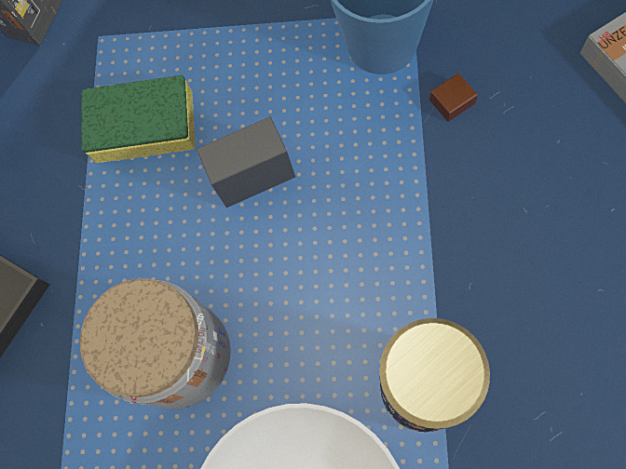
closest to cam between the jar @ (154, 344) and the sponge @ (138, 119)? jar
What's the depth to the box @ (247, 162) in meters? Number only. 0.529
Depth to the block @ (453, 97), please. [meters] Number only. 0.571
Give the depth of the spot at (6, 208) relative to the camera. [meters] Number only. 0.602
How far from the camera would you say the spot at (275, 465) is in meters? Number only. 0.509
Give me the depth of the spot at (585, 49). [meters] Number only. 0.581
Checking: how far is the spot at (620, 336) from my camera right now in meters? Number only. 0.516
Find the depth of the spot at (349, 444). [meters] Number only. 0.496
